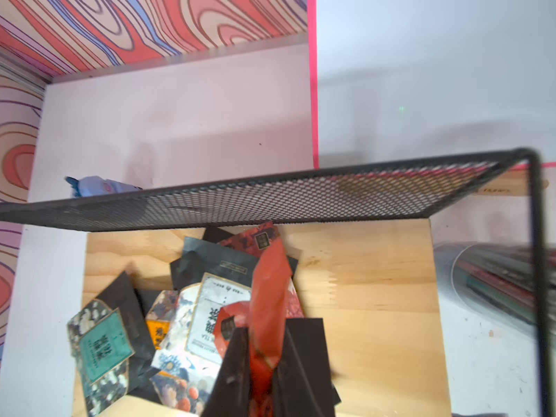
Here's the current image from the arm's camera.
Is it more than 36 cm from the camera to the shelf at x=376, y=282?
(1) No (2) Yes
(1) No
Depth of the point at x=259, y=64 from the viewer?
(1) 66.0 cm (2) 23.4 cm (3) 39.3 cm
(3) 39.3 cm
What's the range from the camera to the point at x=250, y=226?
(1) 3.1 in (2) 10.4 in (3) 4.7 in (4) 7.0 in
(4) 7.0 in
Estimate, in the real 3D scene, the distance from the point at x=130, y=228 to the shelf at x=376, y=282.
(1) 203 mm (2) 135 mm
(1) 203 mm
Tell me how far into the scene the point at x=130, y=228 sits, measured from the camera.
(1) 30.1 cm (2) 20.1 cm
(2) 20.1 cm
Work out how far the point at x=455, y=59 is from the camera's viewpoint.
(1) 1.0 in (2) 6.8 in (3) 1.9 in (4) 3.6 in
(2) 6.8 in
